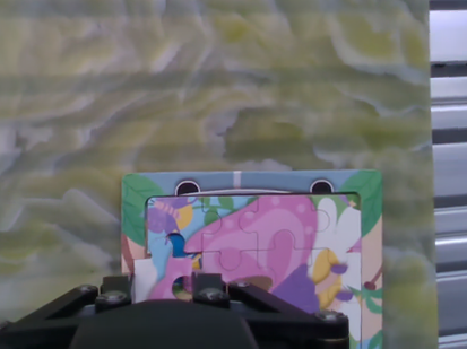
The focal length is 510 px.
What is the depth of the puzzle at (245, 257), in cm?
28.9
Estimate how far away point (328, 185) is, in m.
0.29
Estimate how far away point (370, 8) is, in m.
0.30
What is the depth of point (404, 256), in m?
0.30
